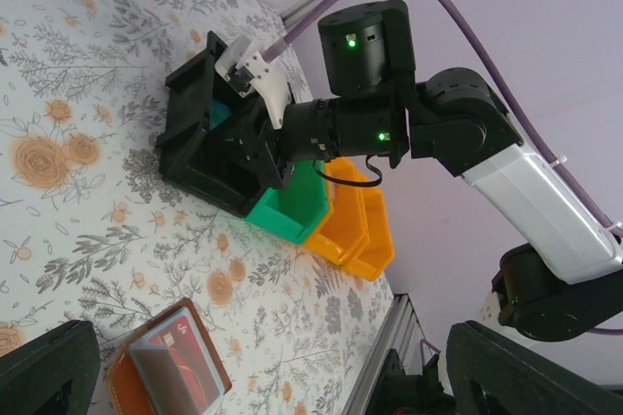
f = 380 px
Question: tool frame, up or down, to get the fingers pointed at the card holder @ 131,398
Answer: Move down.

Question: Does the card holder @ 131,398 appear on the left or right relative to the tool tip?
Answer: Looks like left.

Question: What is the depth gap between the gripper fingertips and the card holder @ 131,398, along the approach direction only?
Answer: Around 114 millimetres forward.

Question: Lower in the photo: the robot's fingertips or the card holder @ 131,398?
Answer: The card holder @ 131,398 is lower in the photo.

